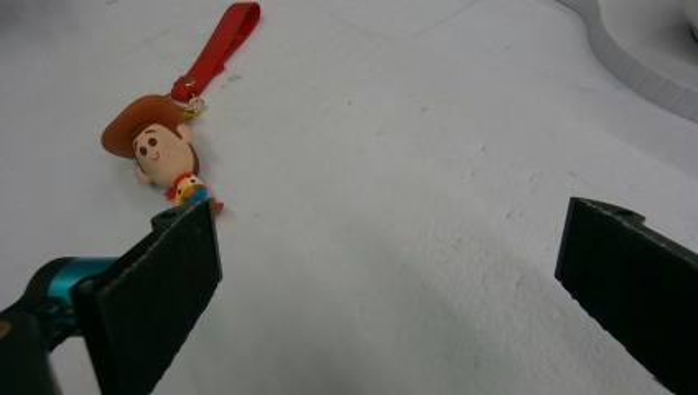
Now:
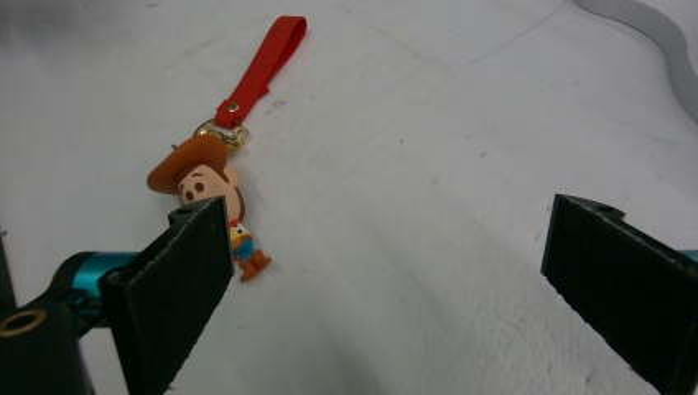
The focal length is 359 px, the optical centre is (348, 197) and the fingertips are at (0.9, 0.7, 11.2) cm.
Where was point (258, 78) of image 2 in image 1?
[213, 58]
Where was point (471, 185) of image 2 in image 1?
[414, 134]
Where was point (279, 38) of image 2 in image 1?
[232, 21]
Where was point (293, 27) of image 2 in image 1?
[247, 11]
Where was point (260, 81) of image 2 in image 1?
[216, 60]
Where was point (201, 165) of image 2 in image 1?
[154, 124]
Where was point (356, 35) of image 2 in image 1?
[307, 18]
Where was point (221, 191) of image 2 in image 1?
[174, 146]
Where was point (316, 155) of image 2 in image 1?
[269, 119]
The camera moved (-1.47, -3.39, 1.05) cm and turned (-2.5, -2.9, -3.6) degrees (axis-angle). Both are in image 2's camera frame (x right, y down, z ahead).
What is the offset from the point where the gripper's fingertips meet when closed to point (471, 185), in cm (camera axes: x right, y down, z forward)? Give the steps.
Same point in image 1: (414, 134)
Lens distortion: small
With the camera's turn undone = (414, 134) rotated by (2.5, 2.9, 3.6) degrees = (438, 122)
Parallax in y = 122 − 185 = -63 px
Pixels from centre = 122 − 197 = -75 px
Depth = (focal length × move down − pixels from centre × move ahead) / parallax = (359 × (-3.39) − (-75) × 1.05) / (-63) = (-1217.01 − (-78.75)) / (-63) = -1138.26 / (-63) = 18.1 cm
Right of the camera = (x − centre x) × depth / focal length = (471 − 348) × 18.1 / 359 = 6.2 cm
Down from the camera = (y − centre y) × depth / focal length = (185 − 197) × 18.1 / 359 = -0.6 cm
Offset = (right, down, depth) − fingertips = (6.2, -0.6, 18.1) − (0.9, 0.7, 11.2) = (5.3, -1.3, 6.9) cm
Between the fingers? no
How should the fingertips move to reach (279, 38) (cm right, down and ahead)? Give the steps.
Same point in image 1: (232, 21)
Lens distortion: small
With the camera's turn undone = (232, 21) rotated by (2.5, 2.9, 3.6) degrees = (261, -3)
Parallax in y = -3 − 38 = -41 px
Pixels from centre = -3 − 197 = -200 px
Depth = (focal length × move down − pixels from centre × move ahead) / parallax = (359 × (-3.39) − (-200) × 1.05) / (-41) = (-1217.01 − (-210)) / (-41) = -1007.01 / (-41) = 24.6 cm
Right of the camera = (x − centre x) × depth / focal length = (279 − 348) × 24.6 / 359 = -4.7 cm
Down from the camera = (y − centre y) × depth / focal length = (38 − 197) × 24.6 / 359 = -10.9 cm
Offset = (right, down, depth) − fingertips = (-4.7, -10.9, 24.6) − (0.9, 0.7, 11.2) = (-5.6, -11.6, 13.4) cm
Between the fingers? no
